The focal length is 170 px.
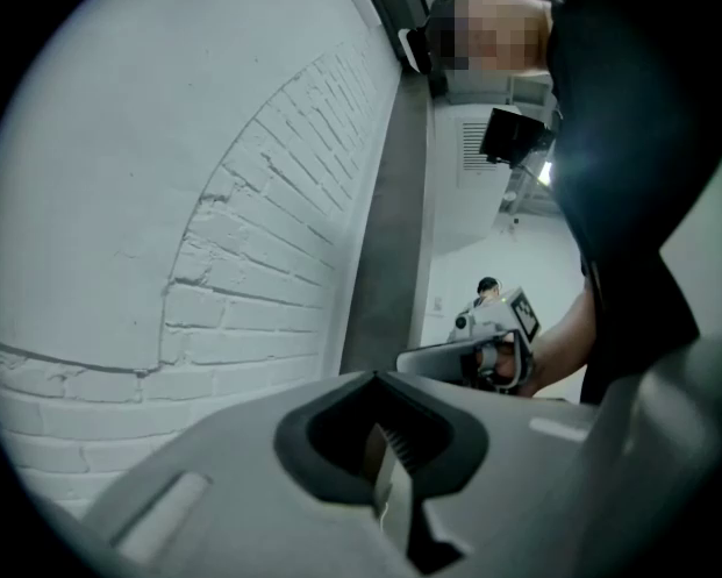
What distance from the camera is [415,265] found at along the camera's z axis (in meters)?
0.493

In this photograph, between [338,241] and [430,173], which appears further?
[430,173]

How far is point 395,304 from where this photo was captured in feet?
1.629

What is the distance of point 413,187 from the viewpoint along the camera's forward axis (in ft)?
1.778

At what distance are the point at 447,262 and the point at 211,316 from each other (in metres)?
3.311

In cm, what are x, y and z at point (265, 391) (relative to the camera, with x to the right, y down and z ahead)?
(-21.1, 22.7, 32.9)

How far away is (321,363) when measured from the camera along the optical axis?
0.494m

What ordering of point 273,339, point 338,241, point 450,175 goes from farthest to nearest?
point 450,175 → point 338,241 → point 273,339

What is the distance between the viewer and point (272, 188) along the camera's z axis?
291 millimetres

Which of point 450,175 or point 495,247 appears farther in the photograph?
point 495,247

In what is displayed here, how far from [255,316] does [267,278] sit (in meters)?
0.078

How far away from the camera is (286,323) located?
1.228 feet

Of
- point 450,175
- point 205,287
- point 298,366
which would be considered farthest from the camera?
point 450,175

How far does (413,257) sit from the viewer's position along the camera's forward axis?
1.640 ft

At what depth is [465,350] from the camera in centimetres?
13.8

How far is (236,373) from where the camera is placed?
26.9 centimetres

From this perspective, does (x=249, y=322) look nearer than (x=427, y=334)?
Yes

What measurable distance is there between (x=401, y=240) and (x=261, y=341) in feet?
1.527

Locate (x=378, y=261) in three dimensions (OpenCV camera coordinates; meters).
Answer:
(0.055, -0.088, 0.545)

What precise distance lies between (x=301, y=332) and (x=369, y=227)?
1.313 feet

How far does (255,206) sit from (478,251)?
3.458 m

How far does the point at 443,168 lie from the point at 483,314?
2034 millimetres

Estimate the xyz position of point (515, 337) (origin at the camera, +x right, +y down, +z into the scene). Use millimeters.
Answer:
(152, 49, 136)
